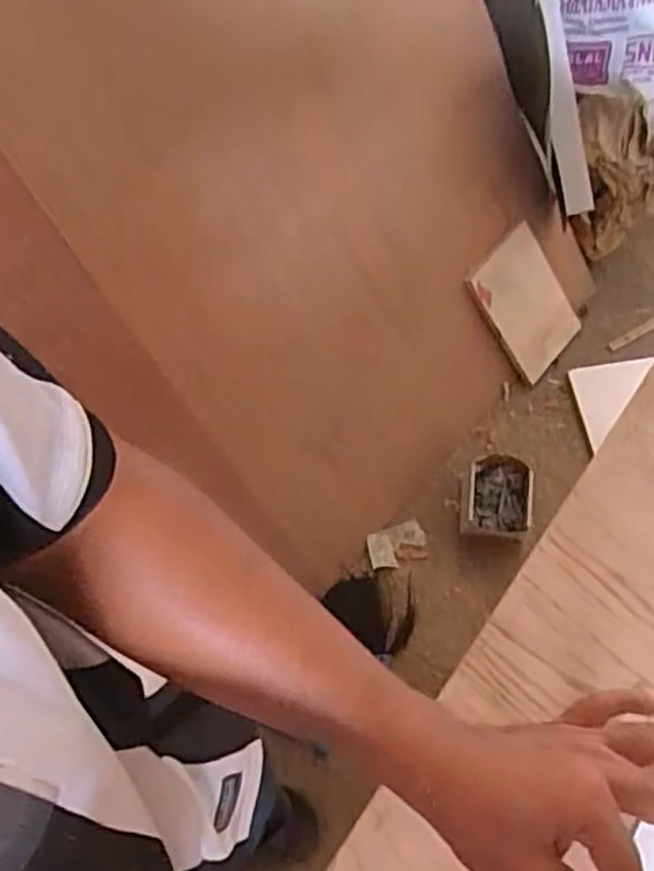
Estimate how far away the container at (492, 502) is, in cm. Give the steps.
Edge pixels: (496, 453), (496, 539)
Physical size ≈ 17.4 cm
Apparent size = 539 - 453 = 86 px
Focal length ≈ 780 px
Depth = focal length · physical size / apparent size = 780 · 17.4 / 86 = 157.8 cm
